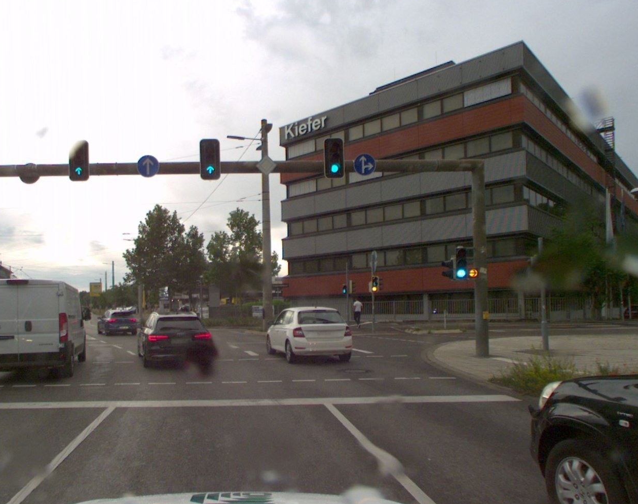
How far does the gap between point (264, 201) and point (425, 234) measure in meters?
19.9

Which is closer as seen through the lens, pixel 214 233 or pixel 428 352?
pixel 428 352

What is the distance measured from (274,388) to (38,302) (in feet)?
16.9

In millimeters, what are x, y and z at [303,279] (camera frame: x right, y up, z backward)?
(-1905, -2847, -50878)

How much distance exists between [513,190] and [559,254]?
6.13 metres

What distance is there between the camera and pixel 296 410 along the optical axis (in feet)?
23.2

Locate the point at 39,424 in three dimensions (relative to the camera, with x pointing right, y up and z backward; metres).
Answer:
(-3.69, -2.23, -5.86)

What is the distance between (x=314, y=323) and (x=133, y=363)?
16.6 feet

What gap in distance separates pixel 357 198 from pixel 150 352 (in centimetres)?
3831

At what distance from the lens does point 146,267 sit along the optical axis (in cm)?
4135

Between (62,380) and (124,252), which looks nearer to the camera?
(62,380)

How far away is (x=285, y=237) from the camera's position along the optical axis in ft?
174

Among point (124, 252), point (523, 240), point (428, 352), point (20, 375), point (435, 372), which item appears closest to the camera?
point (20, 375)

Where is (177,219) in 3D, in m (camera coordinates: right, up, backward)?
(-13.14, 2.95, -44.82)

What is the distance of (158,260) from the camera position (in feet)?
133

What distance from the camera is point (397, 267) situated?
45.2 meters

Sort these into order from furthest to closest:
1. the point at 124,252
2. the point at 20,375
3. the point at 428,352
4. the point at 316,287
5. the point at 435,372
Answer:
the point at 316,287 > the point at 124,252 > the point at 428,352 > the point at 435,372 > the point at 20,375

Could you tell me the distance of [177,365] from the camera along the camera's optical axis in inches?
451

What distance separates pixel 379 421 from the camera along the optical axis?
6.52 metres

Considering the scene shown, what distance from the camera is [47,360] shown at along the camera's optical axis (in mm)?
9258

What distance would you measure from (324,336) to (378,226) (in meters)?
34.8

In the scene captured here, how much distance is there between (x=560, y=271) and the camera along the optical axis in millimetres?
37034

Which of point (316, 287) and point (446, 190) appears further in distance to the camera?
point (316, 287)
